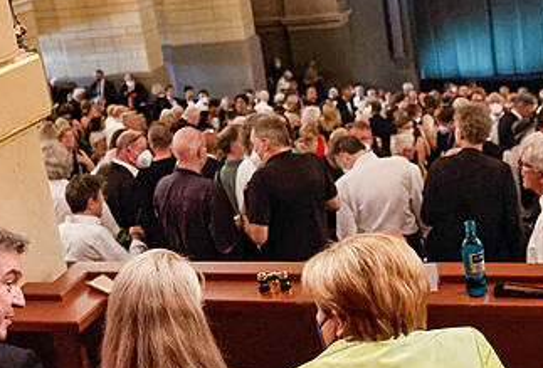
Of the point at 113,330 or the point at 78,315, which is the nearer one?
the point at 113,330

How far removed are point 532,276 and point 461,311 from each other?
0.76 ft

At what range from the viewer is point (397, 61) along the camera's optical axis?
1479 centimetres

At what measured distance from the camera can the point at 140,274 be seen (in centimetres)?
219

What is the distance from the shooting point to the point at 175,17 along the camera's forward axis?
14.0 metres

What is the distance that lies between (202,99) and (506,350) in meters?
8.07

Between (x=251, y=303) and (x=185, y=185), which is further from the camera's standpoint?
(x=185, y=185)

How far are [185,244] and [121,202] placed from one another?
0.88 meters

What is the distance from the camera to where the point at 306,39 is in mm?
14428

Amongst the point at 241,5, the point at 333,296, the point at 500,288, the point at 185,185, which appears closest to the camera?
the point at 333,296

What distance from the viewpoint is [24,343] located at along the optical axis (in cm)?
331

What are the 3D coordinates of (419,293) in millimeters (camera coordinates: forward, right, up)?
(2163, 313, -231)

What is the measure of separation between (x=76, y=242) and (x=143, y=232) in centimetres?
112

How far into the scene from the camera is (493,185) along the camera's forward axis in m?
4.36

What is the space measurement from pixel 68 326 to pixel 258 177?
187 centimetres

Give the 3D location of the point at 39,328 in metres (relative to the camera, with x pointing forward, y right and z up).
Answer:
(3.23, -0.71, -0.44)

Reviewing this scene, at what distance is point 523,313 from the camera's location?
9.08 feet

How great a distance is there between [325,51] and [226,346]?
11.4 meters

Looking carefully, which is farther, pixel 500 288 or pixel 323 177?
pixel 323 177

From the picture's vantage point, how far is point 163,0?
13.9 meters

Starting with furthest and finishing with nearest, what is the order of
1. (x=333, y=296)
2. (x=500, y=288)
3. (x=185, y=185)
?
(x=185, y=185)
(x=500, y=288)
(x=333, y=296)

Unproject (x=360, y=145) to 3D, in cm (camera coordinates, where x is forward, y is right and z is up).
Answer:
(536, 47, 20)

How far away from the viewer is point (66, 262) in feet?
13.1
